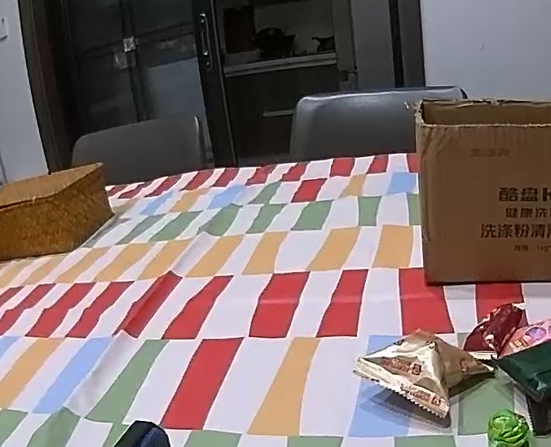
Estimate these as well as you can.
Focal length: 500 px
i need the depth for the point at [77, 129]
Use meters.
2.1 m

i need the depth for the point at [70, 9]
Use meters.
1.9 m

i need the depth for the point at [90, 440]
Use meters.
0.3 m

